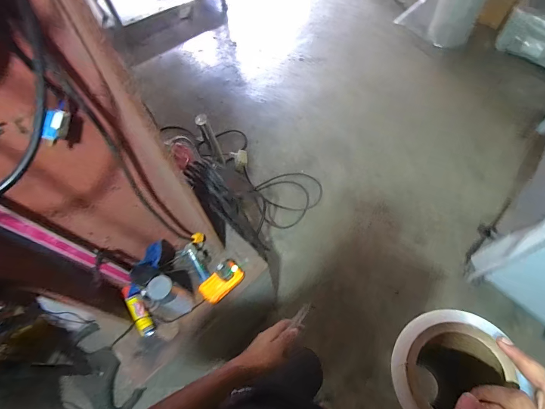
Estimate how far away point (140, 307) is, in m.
0.940
